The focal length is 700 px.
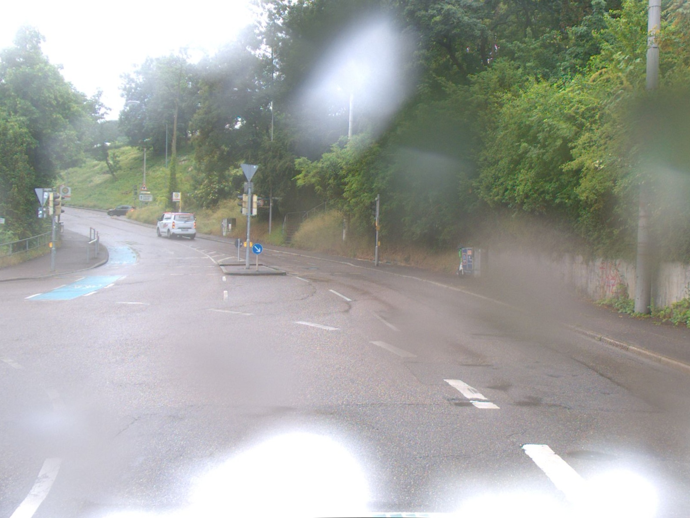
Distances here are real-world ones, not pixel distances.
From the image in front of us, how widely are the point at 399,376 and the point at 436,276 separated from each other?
19.3 m

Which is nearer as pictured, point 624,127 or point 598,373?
point 598,373

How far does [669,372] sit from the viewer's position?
9135 mm

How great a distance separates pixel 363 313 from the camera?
15.6 m

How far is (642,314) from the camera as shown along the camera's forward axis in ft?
48.4

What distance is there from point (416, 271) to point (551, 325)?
53.8 ft

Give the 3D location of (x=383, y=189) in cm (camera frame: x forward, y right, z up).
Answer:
(3467, 194, 332)

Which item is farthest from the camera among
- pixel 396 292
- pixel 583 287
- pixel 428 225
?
pixel 428 225

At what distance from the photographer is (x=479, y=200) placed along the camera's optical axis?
23967 mm

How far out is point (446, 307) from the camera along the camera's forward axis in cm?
1702

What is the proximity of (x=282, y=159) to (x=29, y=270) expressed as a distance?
2416cm

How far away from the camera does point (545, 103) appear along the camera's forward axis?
1909cm

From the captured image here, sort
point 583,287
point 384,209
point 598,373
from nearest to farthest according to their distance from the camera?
point 598,373, point 583,287, point 384,209

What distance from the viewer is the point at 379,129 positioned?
35.1 m

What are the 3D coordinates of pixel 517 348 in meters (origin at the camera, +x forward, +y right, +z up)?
(10.91, 2.72, -1.35)

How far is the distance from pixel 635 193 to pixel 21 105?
30707 mm

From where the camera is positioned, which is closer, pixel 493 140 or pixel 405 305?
pixel 405 305

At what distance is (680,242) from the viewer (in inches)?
551

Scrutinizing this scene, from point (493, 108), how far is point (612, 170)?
25.8 ft

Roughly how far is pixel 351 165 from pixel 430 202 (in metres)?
4.77

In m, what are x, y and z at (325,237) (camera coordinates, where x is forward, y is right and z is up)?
(44.07, -1.20, 1.31)

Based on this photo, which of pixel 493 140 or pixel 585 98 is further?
pixel 493 140

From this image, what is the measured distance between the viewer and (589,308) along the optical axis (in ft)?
52.8
